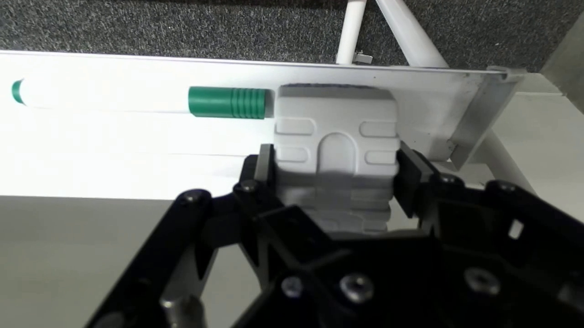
How long is the green-capped marker at (x=226, y=102), as best you can tell? In meters, please.
The actual length of the green-capped marker at (x=226, y=102) is close to 0.04 m.
what is distance of the green-capped marker at (x=226, y=102) to the camera
In meters, please.
In camera coordinates, the green-capped marker at (x=226, y=102) has a depth of 0.17 m.
Quick one: depth of the grey eraser at (x=336, y=136)? In meters, please.
Looking through the camera, the grey eraser at (x=336, y=136) is about 0.16 m away.
